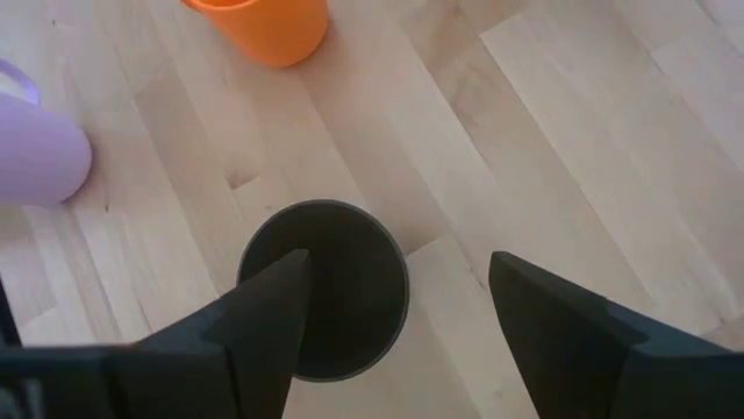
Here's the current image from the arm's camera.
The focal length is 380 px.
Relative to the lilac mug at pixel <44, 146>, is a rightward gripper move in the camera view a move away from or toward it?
away from
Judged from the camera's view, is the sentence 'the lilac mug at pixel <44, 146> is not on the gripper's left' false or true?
false
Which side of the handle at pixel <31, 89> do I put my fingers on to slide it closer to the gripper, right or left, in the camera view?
left
